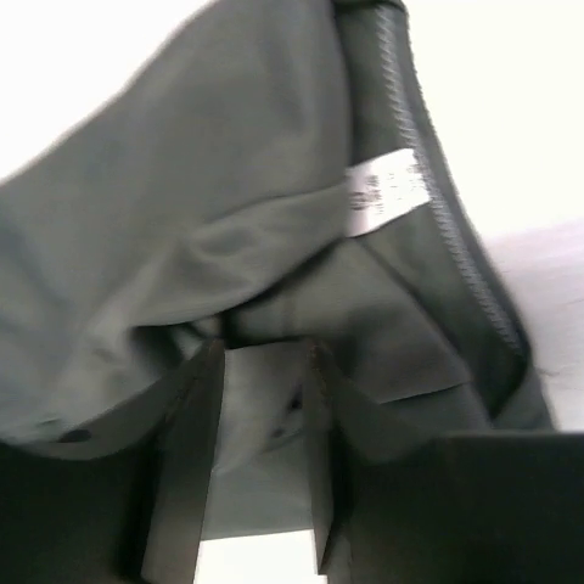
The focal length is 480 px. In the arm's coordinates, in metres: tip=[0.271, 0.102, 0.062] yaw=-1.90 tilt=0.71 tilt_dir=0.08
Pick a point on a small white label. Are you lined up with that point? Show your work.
Small white label: at (386, 185)
Spot straight below the gripper: (301, 317)
Error right in the picture: about 0.029 m
Error up in the picture: about 0.051 m
Picture right, in the arm's axes = (cos(yaw), sin(yaw)) = (cos(-1.90), sin(-1.90)) = (-0.323, -0.946)
Picture up, in the arm's axes = (-sin(yaw), cos(yaw)) = (0.946, -0.323)
Move = error right * picture right + error up * picture up = 0.029 * (-0.323, -0.946) + 0.051 * (0.946, -0.323) = (0.039, -0.044) m
Goal = tip + move = (0.271, 0.102) + (0.039, -0.044) = (0.310, 0.058) m
Distance to move = sqrt(0.039^2 + (-0.044)^2) = 0.059 m
Lined up (within 0.02 m)? 0.059 >= 0.02, so no
